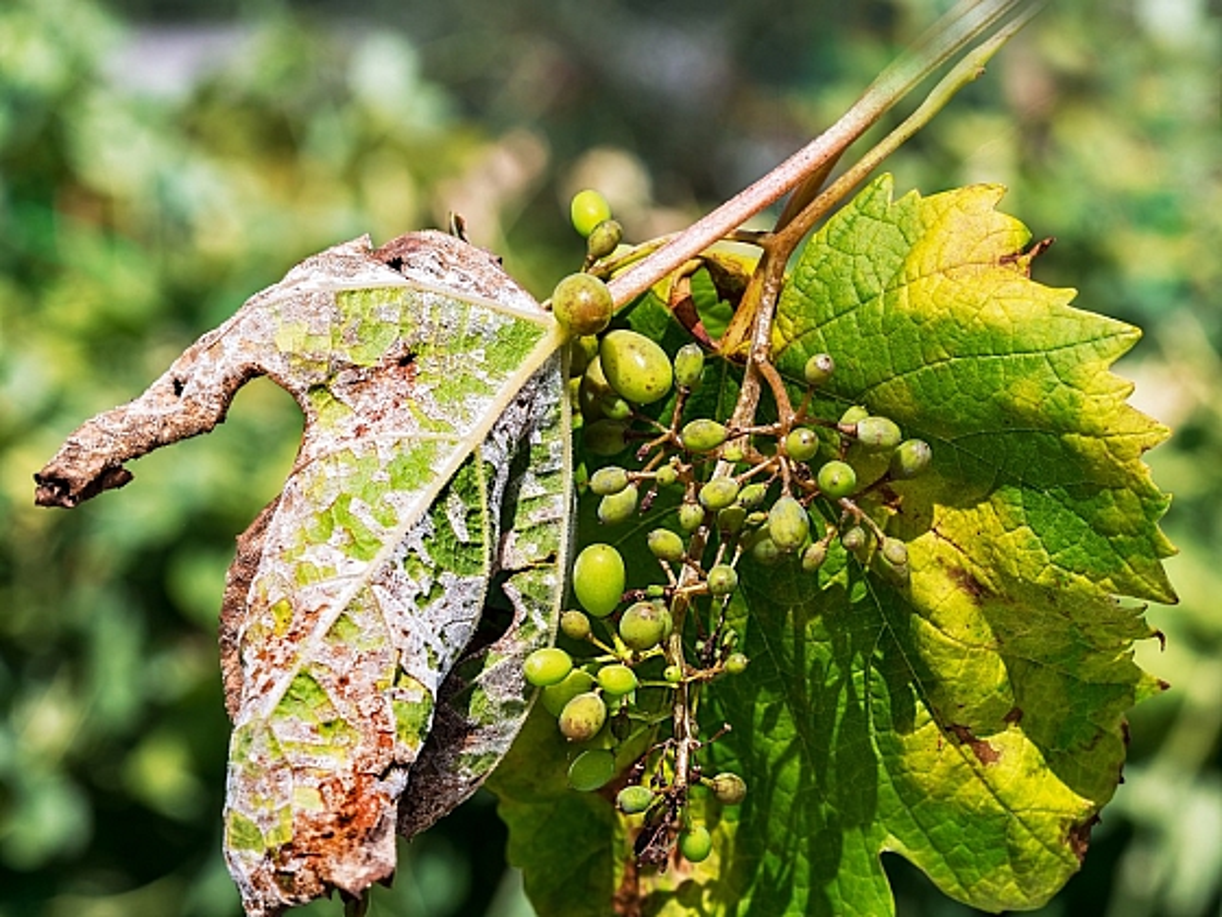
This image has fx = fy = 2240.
Distance from camera to pixel (913, 704): does it exceed 80 cm? no
Distance from camera to the grape cluster at (690, 546): does it exceed 80 cm? no
Distance from camera to the unripe green grape at (636, 365): does it exceed 80 cm? no
Distance from camera to pixel (1098, 688): does it exceed 100 cm? no
Distance from camera to pixel (411, 267): does it exceed 74 cm? no
